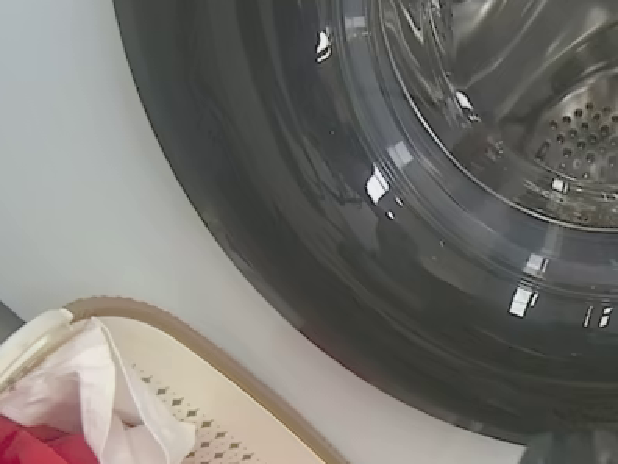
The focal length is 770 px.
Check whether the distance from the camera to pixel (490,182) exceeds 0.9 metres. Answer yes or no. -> no
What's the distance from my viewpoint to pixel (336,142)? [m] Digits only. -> 0.446
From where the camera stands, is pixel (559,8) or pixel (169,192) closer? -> pixel (559,8)
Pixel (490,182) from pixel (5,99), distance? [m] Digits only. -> 0.285
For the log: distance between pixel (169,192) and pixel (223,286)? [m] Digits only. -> 0.067
